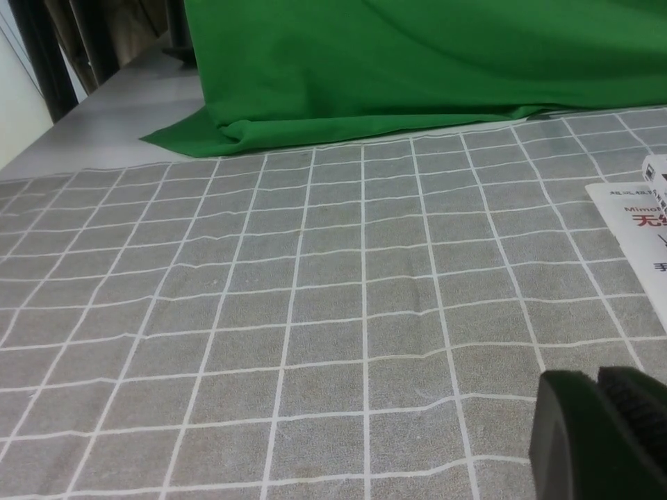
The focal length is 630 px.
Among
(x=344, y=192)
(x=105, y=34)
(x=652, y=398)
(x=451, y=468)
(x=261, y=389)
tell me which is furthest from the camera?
(x=105, y=34)

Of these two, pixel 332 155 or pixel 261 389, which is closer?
pixel 261 389

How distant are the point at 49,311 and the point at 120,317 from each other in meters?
0.07

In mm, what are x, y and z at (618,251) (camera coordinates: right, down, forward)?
(195, 1, 425)

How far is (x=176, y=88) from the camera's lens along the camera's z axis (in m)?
0.93

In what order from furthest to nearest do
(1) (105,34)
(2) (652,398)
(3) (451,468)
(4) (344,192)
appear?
1. (1) (105,34)
2. (4) (344,192)
3. (3) (451,468)
4. (2) (652,398)

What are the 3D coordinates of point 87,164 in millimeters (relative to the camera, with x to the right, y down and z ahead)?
(-284, -98, 738)

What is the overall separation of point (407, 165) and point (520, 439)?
33.7 cm

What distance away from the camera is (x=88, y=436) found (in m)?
0.37

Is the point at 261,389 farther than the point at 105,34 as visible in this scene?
No

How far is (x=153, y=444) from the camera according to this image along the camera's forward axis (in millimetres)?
352

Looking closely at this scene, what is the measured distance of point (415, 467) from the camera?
30.7 cm

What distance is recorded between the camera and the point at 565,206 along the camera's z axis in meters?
0.49

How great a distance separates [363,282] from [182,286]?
0.14m

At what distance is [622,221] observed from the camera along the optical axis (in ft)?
1.49

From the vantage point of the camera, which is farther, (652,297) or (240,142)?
(240,142)

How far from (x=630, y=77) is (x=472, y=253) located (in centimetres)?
31.8

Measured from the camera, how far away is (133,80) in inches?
39.77

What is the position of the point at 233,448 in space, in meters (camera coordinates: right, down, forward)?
(-0.054, 0.108, 0.340)

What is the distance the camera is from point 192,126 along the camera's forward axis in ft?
2.54

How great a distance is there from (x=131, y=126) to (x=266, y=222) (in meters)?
0.37

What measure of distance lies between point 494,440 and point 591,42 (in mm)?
455

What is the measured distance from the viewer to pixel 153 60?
1.09m
